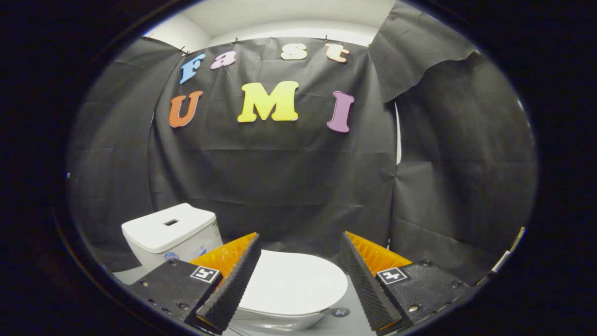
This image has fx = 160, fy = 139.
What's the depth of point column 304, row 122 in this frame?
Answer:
The depth is 984 millimetres.
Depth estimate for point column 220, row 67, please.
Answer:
The camera is 958 millimetres from point column 220, row 67.
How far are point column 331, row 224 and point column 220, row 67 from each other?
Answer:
Looks like 1729 millimetres.
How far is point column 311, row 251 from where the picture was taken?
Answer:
Around 1086 millimetres.
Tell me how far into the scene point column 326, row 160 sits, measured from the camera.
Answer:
It's 1018 millimetres away.
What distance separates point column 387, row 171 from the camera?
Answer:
Its depth is about 891 millimetres.
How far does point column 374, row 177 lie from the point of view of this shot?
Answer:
It's about 956 millimetres away.
